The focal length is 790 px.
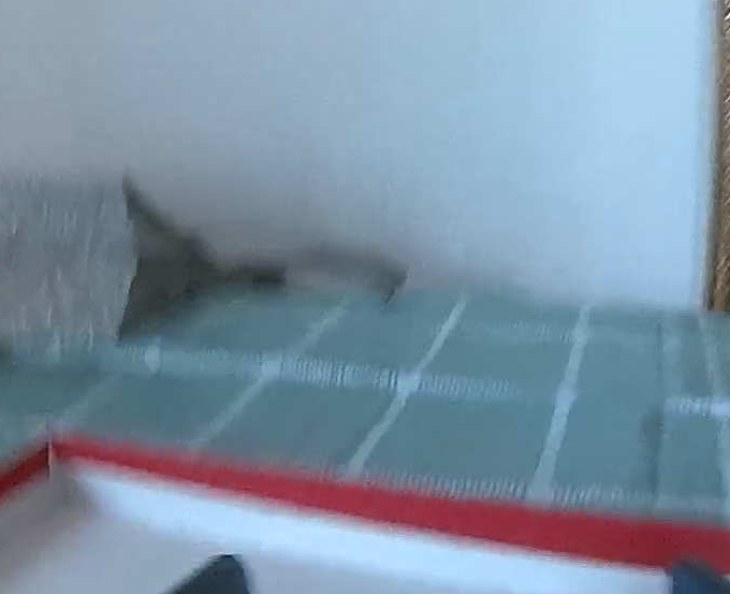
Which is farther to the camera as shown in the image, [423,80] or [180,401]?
[423,80]

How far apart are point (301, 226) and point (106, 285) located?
30.0cm

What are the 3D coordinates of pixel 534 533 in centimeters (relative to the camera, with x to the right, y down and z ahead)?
(5.9, 8.3, 27.0)

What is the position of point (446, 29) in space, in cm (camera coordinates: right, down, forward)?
(7.2, -25.4, 72.8)

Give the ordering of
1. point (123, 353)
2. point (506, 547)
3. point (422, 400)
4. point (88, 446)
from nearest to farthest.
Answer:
point (506, 547) < point (88, 446) < point (422, 400) < point (123, 353)

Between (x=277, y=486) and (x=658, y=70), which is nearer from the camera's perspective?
(x=277, y=486)

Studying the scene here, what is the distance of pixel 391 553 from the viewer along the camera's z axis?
0.948 ft

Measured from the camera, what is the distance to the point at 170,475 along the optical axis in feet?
1.075

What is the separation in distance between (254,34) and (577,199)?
1.186ft

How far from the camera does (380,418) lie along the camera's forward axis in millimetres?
428

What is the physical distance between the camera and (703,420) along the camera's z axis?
399mm

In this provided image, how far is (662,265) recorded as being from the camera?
2.369ft

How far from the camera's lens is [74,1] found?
839mm

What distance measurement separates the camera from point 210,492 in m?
0.320

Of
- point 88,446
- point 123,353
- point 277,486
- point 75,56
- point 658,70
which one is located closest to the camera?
point 277,486

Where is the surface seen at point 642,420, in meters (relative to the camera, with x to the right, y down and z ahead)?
(0.147, 0.065, 0.405)

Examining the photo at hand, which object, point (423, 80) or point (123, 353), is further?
point (423, 80)

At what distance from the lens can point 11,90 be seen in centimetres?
89.5

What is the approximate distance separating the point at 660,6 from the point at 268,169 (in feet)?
1.364

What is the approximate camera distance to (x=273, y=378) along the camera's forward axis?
1.605 ft

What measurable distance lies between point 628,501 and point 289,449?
171 mm

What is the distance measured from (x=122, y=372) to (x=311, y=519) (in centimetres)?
25.5

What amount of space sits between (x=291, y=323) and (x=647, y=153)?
1.205 feet
